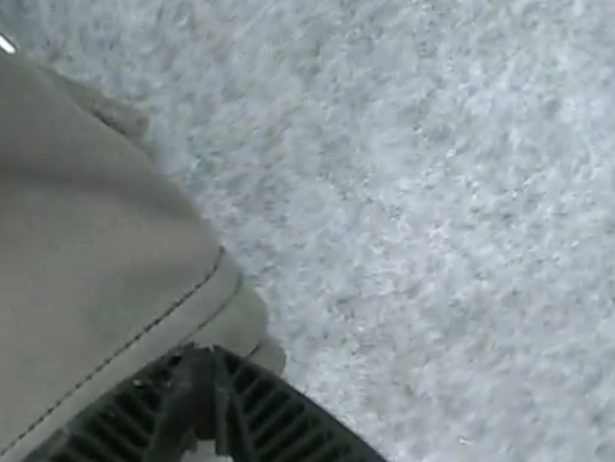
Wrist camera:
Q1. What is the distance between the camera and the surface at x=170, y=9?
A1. 0.142 m

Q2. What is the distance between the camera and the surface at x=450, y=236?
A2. 0.164 m

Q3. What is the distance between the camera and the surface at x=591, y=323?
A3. 0.175 m

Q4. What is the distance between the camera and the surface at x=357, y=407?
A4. 0.175 m

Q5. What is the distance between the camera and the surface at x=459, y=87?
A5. 0.153 m

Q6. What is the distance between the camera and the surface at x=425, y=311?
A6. 0.169 m

